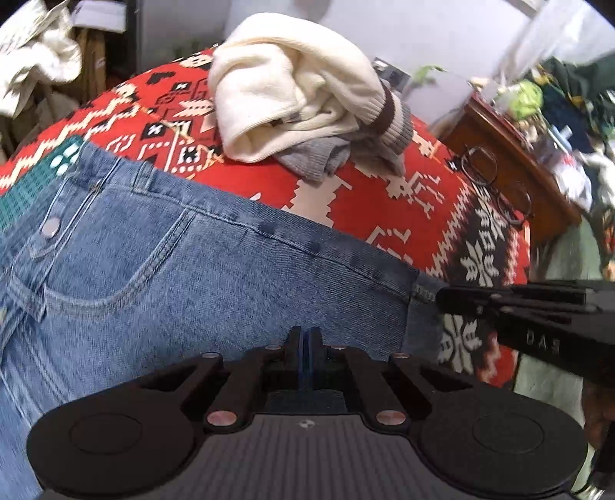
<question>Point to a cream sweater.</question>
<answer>(292, 85)</answer>
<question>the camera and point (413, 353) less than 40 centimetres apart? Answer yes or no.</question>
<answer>yes</answer>
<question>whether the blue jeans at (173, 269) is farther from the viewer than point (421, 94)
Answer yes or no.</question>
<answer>no</answer>
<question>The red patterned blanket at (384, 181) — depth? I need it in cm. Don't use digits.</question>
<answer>twenty-eight centimetres</answer>
